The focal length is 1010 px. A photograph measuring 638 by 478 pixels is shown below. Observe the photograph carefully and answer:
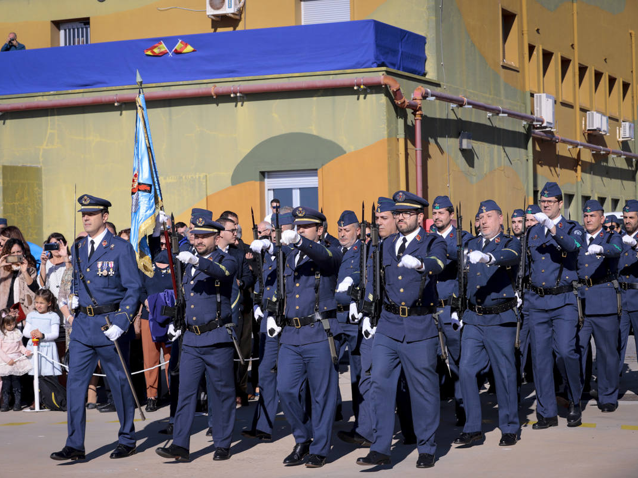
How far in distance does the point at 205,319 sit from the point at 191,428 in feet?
4.77

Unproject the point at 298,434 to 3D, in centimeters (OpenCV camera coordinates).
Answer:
(-17, 164, 846)

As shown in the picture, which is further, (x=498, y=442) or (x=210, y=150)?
(x=210, y=150)

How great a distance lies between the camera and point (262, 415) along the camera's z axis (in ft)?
30.6

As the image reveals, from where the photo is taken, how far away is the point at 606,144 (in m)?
29.6

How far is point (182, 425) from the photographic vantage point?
27.9 ft

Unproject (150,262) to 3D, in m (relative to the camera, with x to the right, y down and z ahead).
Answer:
(-1.91, 0.26, 11.42)

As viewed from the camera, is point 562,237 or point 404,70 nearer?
point 562,237

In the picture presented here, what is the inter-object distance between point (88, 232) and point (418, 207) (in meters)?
3.02

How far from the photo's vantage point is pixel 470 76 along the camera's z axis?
21044 millimetres

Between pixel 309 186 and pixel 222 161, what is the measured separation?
1.71 metres

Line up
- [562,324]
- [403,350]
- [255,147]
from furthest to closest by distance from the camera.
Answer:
[255,147]
[562,324]
[403,350]

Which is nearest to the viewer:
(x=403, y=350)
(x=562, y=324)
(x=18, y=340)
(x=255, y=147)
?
(x=403, y=350)

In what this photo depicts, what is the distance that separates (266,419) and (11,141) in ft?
41.2

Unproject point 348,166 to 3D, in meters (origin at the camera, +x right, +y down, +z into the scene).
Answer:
(0.53, -1.29, 17.94)

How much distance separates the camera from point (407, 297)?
8.21m

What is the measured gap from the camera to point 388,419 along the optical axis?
8060 mm

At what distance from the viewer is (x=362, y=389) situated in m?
9.15

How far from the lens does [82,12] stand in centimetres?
2174

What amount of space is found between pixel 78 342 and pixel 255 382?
378 cm

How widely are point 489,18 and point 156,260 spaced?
1294 cm

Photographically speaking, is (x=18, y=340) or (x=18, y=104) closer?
(x=18, y=340)

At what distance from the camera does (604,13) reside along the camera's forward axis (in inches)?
1172
